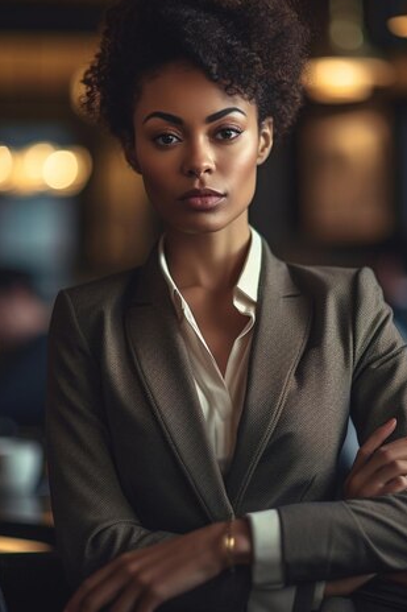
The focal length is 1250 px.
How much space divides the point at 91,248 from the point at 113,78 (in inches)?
322

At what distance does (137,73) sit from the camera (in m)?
1.60

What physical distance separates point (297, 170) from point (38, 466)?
17.1 feet

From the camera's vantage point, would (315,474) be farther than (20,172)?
No

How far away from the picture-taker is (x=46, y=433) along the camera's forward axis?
162cm

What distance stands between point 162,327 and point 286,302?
17cm

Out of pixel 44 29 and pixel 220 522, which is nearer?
pixel 220 522

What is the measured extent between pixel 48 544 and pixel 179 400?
132 centimetres

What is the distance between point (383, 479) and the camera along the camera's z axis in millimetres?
1535

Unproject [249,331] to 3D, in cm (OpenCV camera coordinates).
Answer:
(6, 3, 161)

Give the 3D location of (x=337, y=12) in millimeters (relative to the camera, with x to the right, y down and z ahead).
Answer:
(576, -1257, 5374)

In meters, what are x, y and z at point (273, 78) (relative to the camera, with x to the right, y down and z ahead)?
(0.09, -0.30, 1.63)

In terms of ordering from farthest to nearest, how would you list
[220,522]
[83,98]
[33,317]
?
[33,317], [83,98], [220,522]

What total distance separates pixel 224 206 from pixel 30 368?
3269 mm

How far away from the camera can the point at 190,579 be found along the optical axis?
1.43 metres

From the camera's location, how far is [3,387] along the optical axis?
4722mm

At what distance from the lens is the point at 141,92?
1.59 meters

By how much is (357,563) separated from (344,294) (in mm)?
356

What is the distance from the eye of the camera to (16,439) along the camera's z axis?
11.6 feet

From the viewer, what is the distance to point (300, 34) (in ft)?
5.50

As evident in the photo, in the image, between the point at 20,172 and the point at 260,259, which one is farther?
the point at 20,172

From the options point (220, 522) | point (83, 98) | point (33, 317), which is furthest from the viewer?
point (33, 317)

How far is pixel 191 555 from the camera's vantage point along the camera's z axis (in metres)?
1.43
